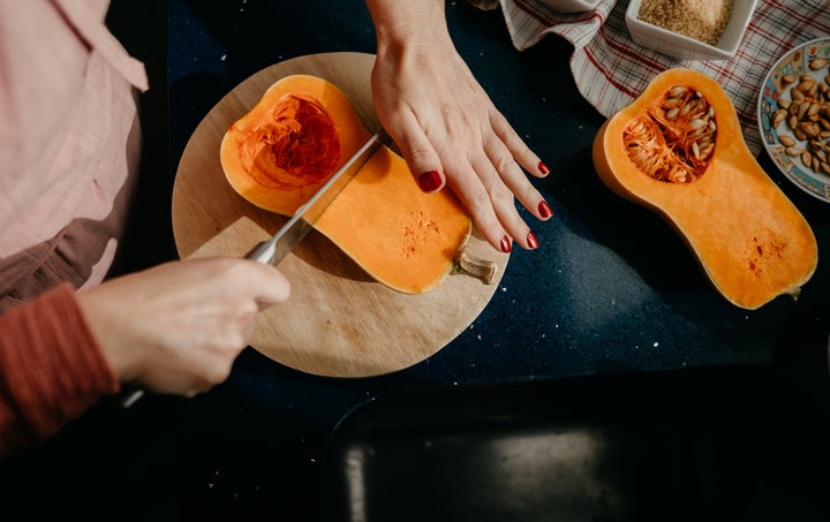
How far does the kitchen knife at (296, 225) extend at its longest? ~29.7cm
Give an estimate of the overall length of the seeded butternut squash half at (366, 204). ~24.7cm
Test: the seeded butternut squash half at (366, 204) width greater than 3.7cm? yep
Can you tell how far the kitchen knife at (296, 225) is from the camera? ~52.1cm
